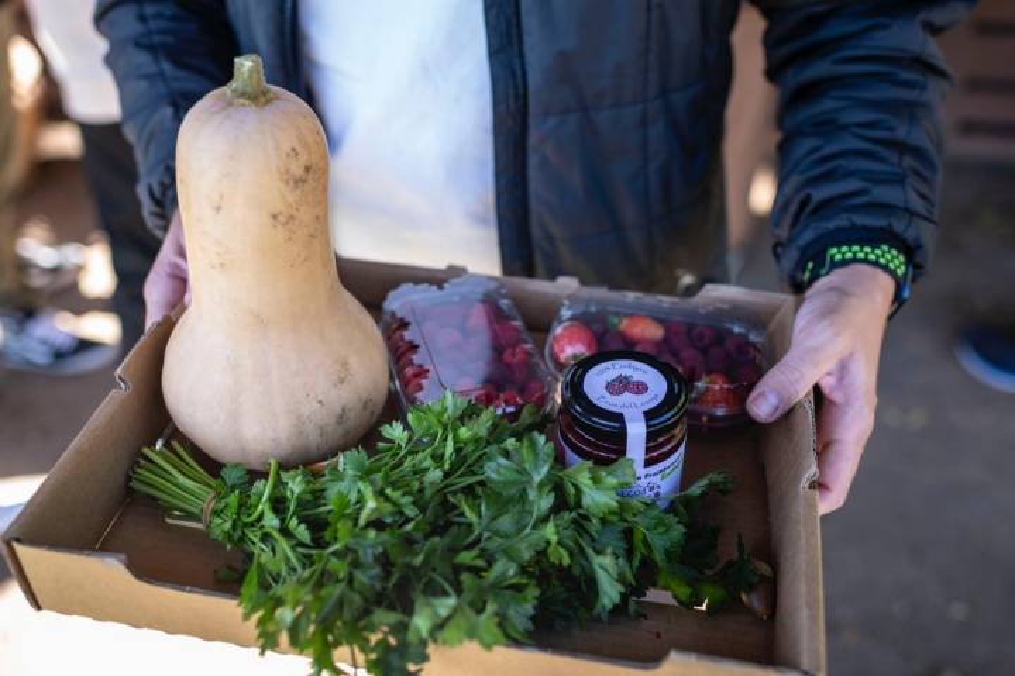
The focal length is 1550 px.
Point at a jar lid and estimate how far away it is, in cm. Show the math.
Location: (623, 393)
Endpoints: (561, 389), (687, 396)
Span in pixels = √((687 - 561)² + (396 - 389)²) = 126 px
Real span ≈ 6.8 cm
Distance = focal length · real span / span in pixels = 1550 · 6.8 / 126 = 83.7 cm
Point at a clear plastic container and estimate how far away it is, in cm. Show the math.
Location: (667, 340)
Endpoints: (560, 311), (760, 376)
Span in pixels = √((760 - 560)² + (376 - 311)²) = 210 px
Real span ≈ 13.1 cm
Distance = focal length · real span / span in pixels = 1550 · 13.1 / 210 = 96.7 cm
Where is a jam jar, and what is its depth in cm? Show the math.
Location: (626, 418)
Endpoints: (581, 359), (678, 490)
Span in pixels = √((678 - 581)² + (490 - 359)²) = 163 px
Real span ≈ 8.8 cm
Distance = focal length · real span / span in pixels = 1550 · 8.8 / 163 = 83.7 cm
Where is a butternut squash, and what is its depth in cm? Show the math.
Location: (264, 286)
Endpoints: (238, 58), (286, 464)
Span in pixels = √((286 - 238)² + (464 - 58)²) = 409 px
Real span ≈ 22.6 cm
Distance = focal length · real span / span in pixels = 1550 · 22.6 / 409 = 85.6 cm
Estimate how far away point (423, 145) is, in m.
1.058
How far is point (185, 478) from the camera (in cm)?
86.0
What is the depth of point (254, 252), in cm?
83.0
